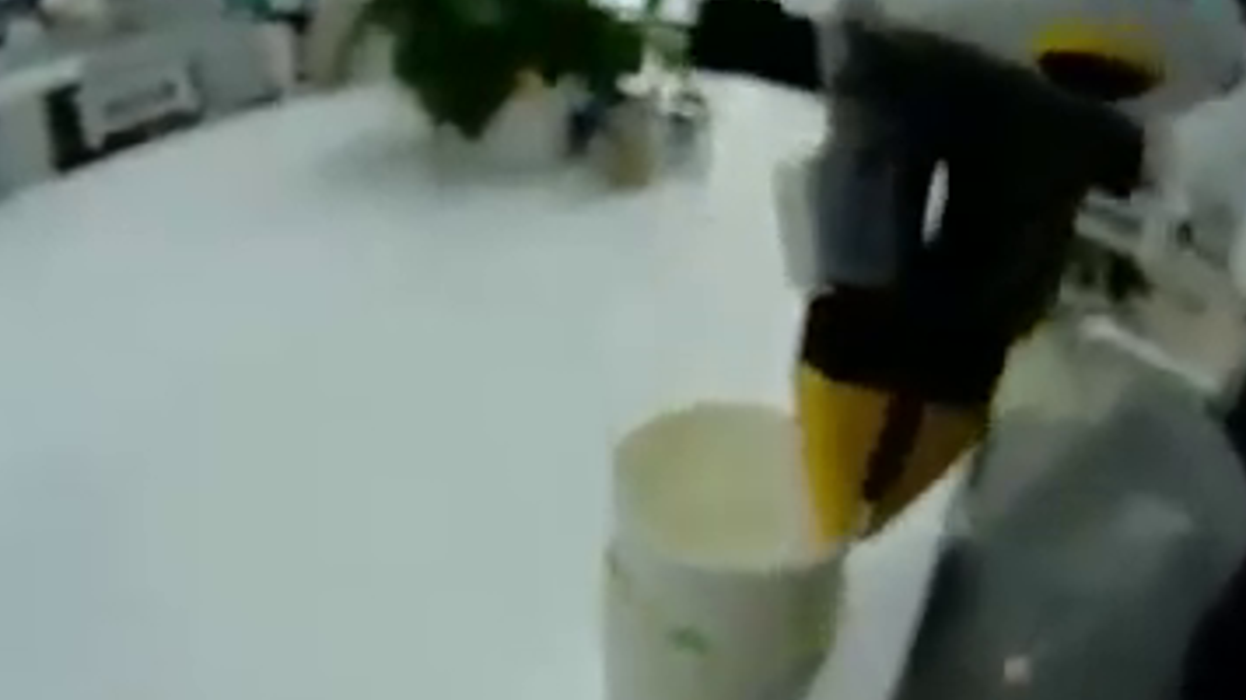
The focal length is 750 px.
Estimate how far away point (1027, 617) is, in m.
0.301
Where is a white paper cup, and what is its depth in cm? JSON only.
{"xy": [722, 582], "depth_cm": 17.4}
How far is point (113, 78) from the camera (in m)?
2.160
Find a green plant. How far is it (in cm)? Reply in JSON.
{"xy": [481, 22], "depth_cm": 65.5}
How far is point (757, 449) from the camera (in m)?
0.207
